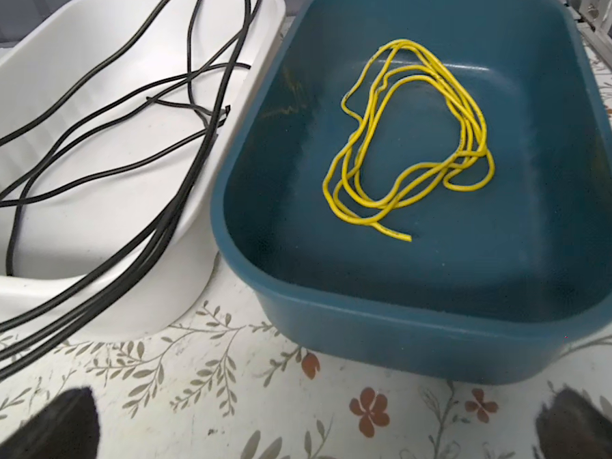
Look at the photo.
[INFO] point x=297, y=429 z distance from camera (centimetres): 20.3
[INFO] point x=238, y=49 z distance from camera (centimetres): 27.5
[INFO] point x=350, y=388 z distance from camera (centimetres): 21.0
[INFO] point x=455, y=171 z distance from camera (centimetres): 26.2
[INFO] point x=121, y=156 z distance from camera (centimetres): 30.6
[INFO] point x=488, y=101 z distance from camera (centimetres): 30.0
